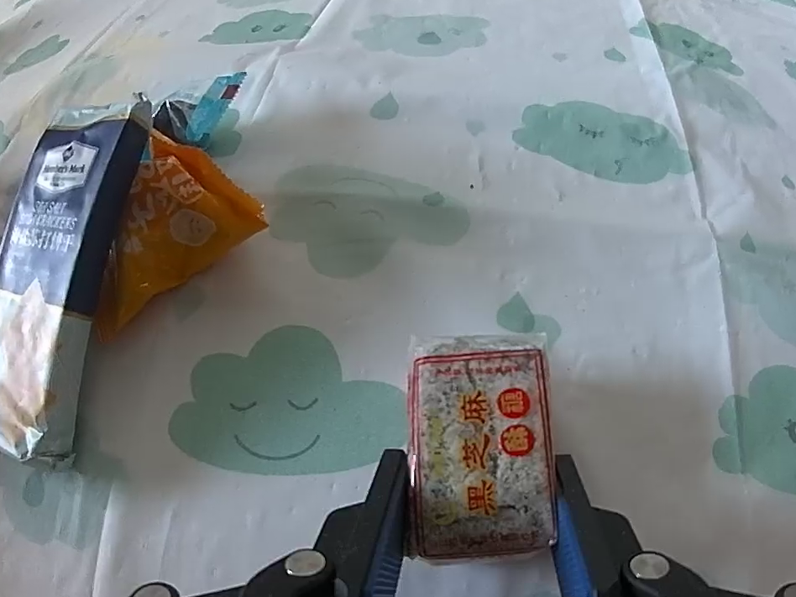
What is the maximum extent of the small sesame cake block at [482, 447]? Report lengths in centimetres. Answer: Approximately 4.9 centimetres
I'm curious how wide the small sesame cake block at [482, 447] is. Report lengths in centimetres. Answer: Approximately 3.0 centimetres
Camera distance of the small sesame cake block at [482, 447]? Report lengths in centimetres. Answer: Approximately 10.8 centimetres
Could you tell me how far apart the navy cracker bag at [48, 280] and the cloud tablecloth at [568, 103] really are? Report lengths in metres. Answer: Approximately 0.202 metres
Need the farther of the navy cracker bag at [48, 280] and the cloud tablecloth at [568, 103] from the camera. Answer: The cloud tablecloth
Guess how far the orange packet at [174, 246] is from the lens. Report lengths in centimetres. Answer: Approximately 13.9 centimetres
